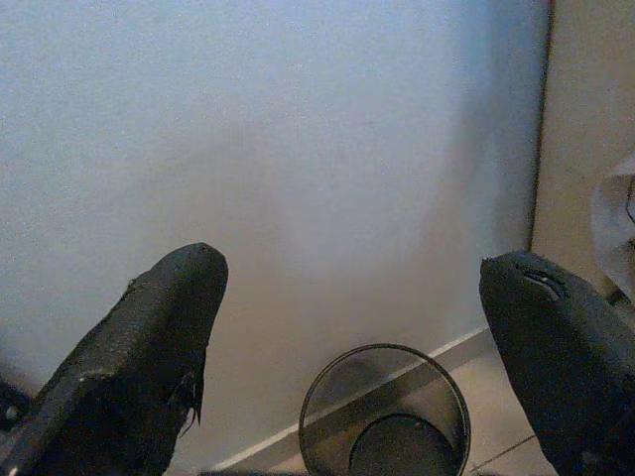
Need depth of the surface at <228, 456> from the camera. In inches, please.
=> The distance from the camera to the surface at <228, 456> is 31.3 in.
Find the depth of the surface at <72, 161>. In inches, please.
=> The surface at <72, 161> appears at a camera distance of 16.0 in.
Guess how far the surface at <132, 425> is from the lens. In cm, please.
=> The surface at <132, 425> sits 6.2 cm from the camera.
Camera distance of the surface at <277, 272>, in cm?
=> The z-distance from the camera to the surface at <277, 272> is 57.7 cm.
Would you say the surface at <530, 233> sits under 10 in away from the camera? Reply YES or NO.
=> NO.
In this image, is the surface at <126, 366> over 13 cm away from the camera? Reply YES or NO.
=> NO.
